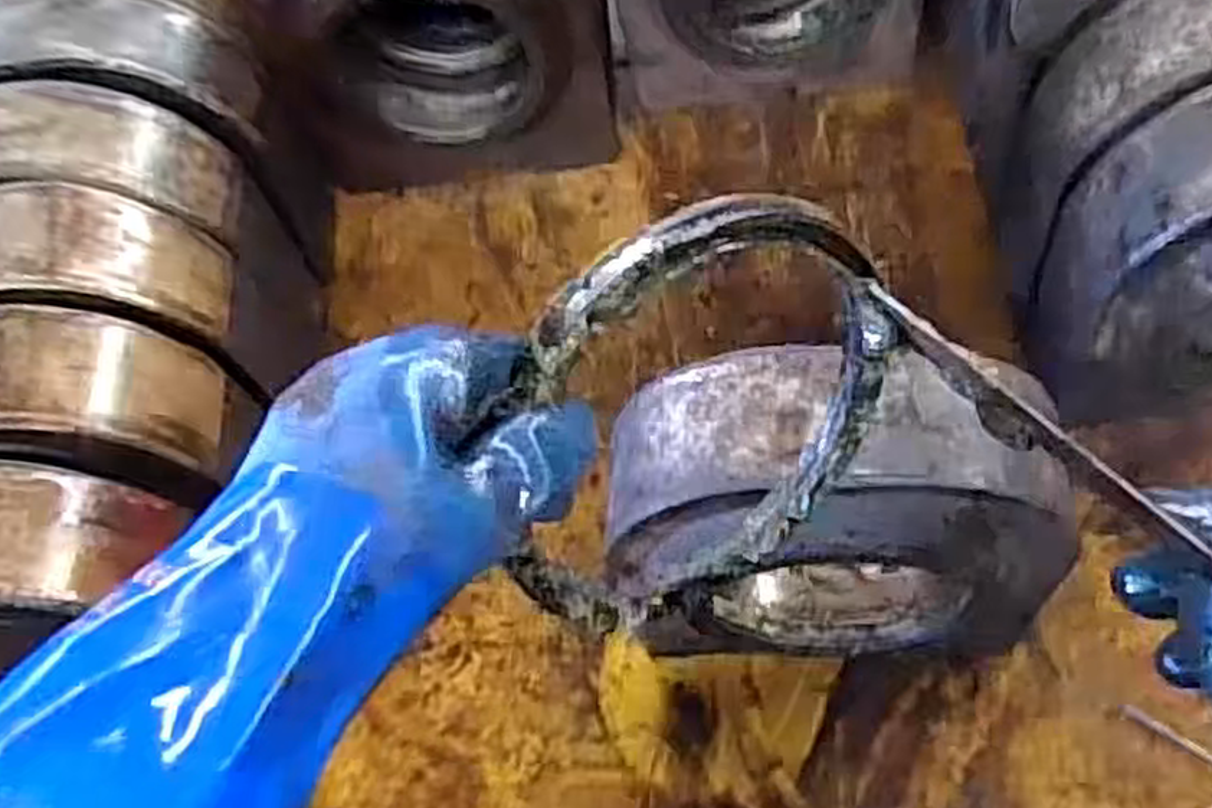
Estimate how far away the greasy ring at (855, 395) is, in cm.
44.5
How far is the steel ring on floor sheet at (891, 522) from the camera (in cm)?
71.5
